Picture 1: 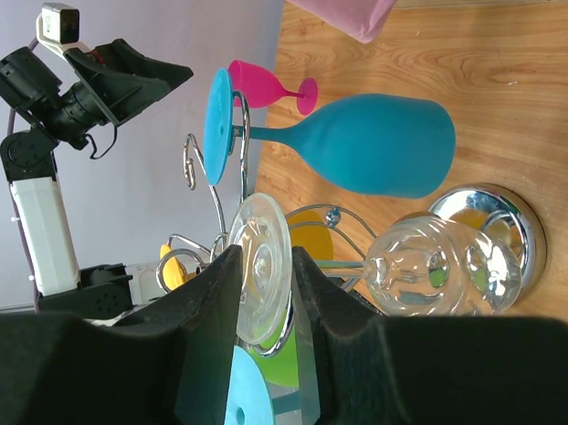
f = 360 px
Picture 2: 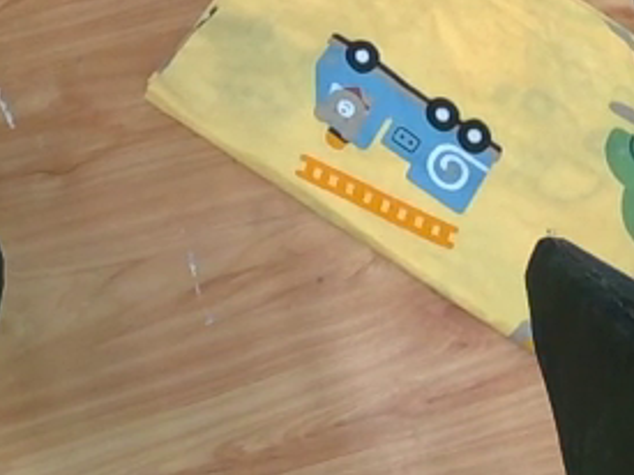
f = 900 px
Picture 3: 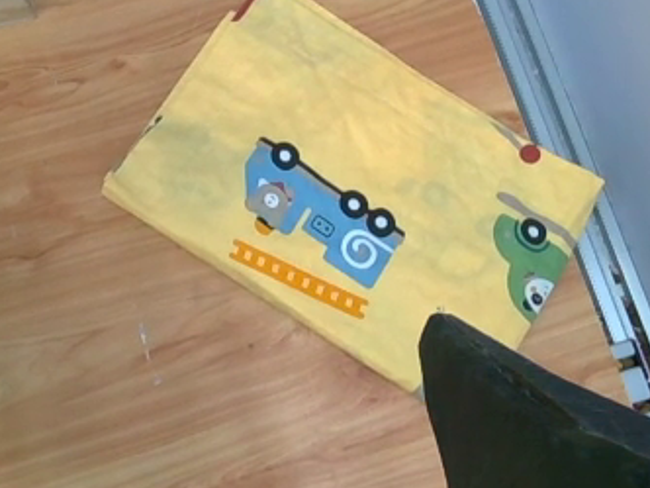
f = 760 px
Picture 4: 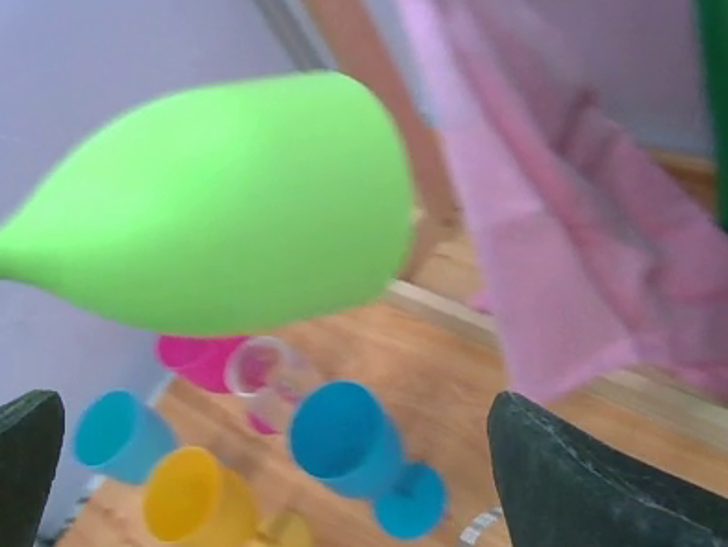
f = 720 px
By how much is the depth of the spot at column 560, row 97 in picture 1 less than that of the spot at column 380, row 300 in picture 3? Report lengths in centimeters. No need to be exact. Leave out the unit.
15
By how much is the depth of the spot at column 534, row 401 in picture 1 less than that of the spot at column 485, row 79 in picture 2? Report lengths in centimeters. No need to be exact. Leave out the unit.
47
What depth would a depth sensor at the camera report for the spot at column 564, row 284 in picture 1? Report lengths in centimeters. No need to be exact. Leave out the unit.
35
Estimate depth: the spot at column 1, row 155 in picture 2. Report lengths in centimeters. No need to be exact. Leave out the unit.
51
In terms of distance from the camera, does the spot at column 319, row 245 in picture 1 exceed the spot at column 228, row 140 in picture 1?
Yes
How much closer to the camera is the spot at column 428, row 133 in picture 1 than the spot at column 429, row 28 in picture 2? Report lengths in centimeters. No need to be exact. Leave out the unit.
26
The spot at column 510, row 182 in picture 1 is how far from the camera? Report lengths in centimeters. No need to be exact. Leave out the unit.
39
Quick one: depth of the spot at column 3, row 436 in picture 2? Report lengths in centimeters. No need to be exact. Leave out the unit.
49
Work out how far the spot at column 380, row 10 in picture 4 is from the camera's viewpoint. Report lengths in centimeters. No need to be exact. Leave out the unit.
87
